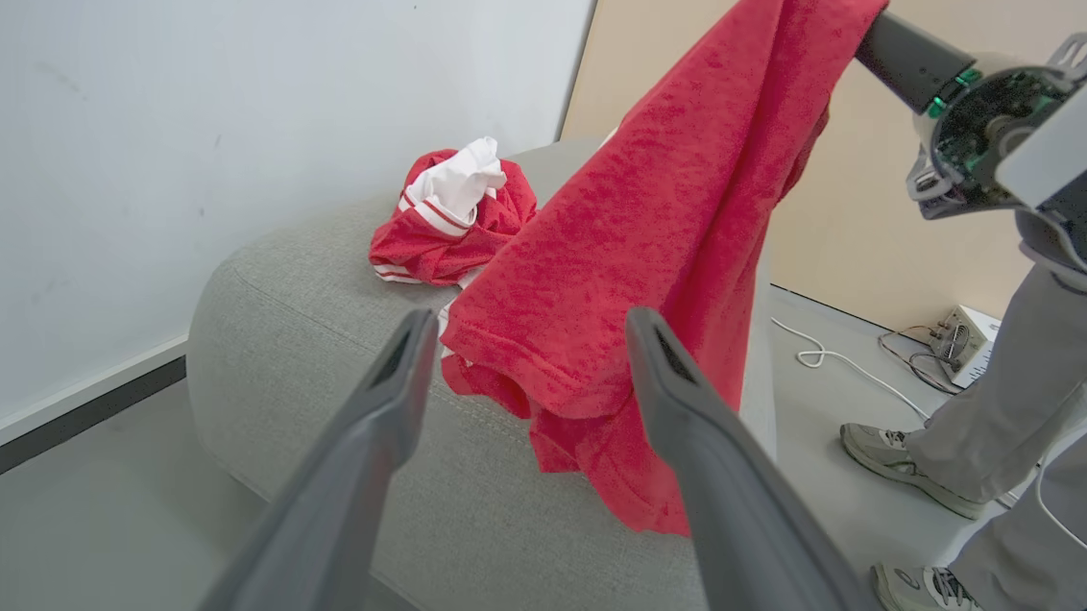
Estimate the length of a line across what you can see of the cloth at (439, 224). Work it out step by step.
True span ~ 14.6 cm
Edge pixels: (386, 279), (503, 160)
Apparent span = sqrt((503 - 386)**2 + (279 - 160)**2) = 167 px
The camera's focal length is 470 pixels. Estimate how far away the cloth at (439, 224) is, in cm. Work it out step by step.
Depth = focal length * true span / apparent span = 470 * 14.6 / 167 = 41.1 cm
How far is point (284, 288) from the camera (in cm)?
41.6
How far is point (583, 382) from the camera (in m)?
0.207
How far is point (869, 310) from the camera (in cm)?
148.6
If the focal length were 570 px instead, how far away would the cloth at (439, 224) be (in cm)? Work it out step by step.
Depth = focal length * true span / apparent span = 570 * 14.6 / 167 = 49.8 cm
